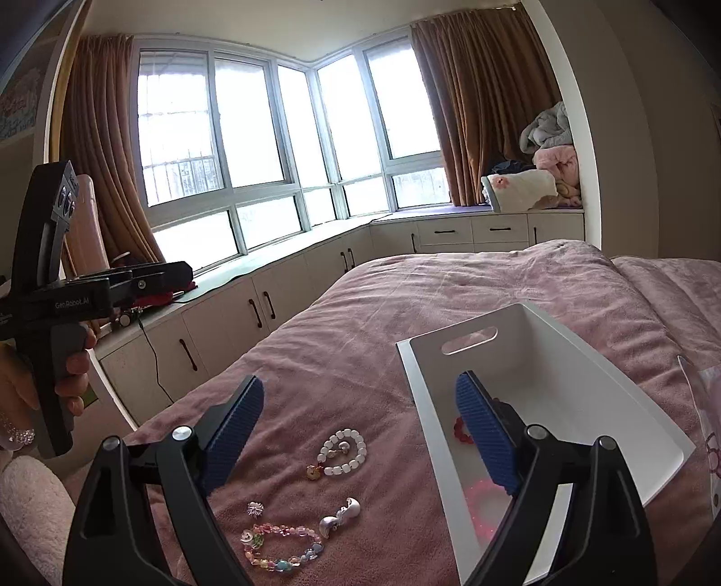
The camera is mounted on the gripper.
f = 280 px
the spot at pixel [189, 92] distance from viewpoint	119.4cm
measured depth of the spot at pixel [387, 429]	31.7cm
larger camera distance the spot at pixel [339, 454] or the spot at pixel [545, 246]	the spot at pixel [545, 246]
